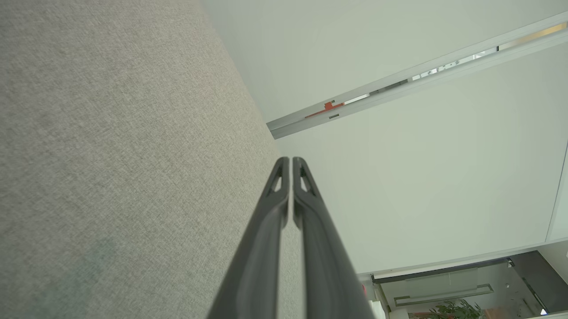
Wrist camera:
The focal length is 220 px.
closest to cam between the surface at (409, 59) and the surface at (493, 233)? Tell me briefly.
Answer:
Looks like the surface at (409, 59).
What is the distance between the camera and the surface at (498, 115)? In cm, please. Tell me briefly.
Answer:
I'd estimate 68.3 centimetres.
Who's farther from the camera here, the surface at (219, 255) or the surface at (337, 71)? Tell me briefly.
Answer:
I think the surface at (337, 71).
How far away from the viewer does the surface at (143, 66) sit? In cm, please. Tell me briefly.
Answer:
Maybe 19.9 centimetres.
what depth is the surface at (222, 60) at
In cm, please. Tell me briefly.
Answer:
35.2 centimetres from the camera.
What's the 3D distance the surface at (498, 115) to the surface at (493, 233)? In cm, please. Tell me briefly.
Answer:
Approximately 61.9 centimetres.
